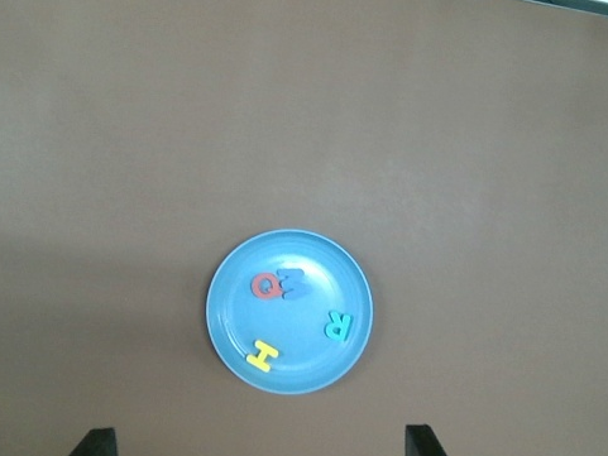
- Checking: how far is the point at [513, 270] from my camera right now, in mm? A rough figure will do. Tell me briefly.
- Its depth is about 604 mm.
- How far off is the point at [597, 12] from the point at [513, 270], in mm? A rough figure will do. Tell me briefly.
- My estimate is 340 mm.
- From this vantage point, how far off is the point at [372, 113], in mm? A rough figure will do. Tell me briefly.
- Looks like 604 mm.
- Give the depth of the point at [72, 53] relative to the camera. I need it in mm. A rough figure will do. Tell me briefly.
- Close to 594 mm.
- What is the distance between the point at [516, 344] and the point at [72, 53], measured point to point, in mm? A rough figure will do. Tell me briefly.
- It comes to 649 mm.
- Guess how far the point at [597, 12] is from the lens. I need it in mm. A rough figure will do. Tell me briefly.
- It's roughly 626 mm from the lens.
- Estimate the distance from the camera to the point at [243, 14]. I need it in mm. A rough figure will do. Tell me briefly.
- Roughly 601 mm from the viewpoint.
